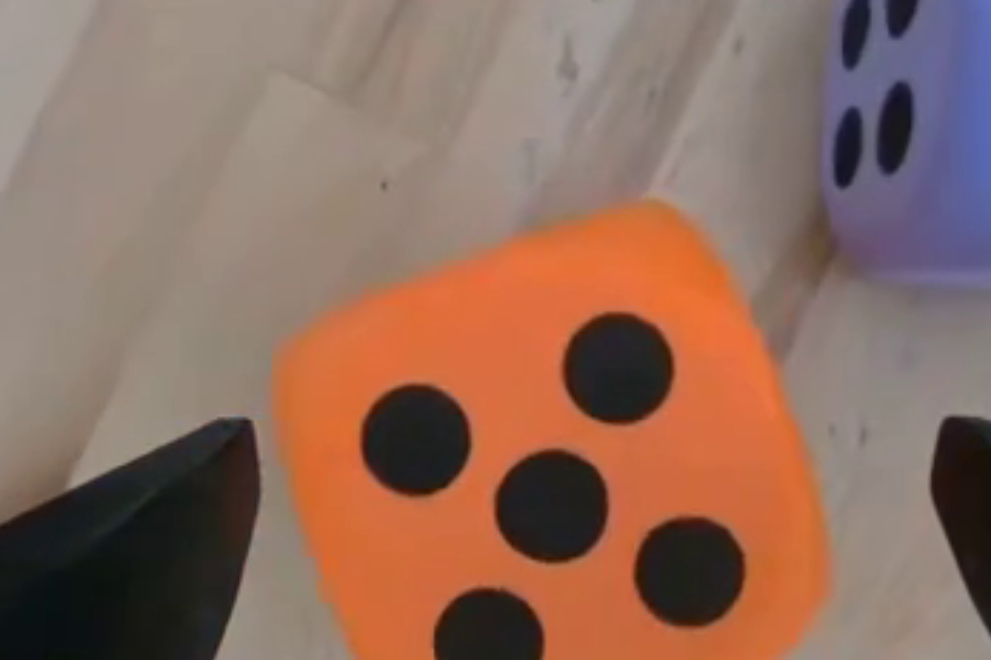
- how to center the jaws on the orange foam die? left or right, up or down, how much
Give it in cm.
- left: 0.4 cm / down: 1.9 cm
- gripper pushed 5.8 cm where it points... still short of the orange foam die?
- no
